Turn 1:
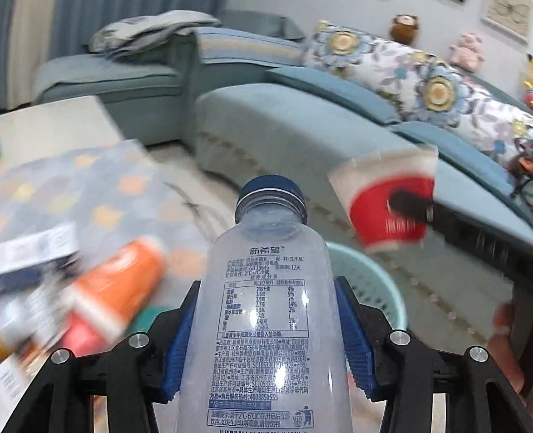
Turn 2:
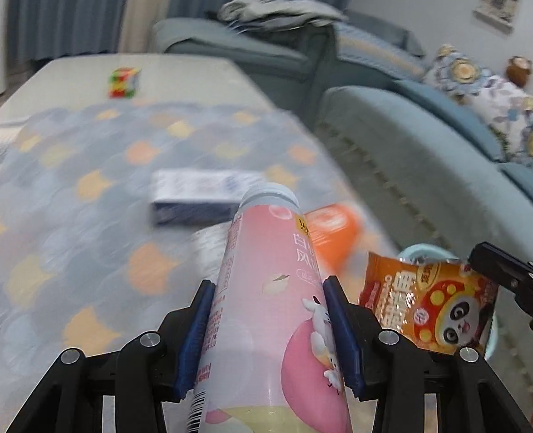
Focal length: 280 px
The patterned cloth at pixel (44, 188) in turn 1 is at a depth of thirty-seven centimetres.
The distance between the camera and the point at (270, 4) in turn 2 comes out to one hundred twenty-one centimetres.
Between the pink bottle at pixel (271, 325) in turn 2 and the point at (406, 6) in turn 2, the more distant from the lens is the point at (406, 6) in turn 2.
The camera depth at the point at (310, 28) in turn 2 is one hundred seventeen centimetres.
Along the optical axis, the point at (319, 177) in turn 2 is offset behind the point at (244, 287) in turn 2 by thirty-five centimetres.
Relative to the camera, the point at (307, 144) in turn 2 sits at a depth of fifty-two centimetres.
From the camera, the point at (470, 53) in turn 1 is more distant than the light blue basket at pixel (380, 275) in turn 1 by forty-two centimetres.
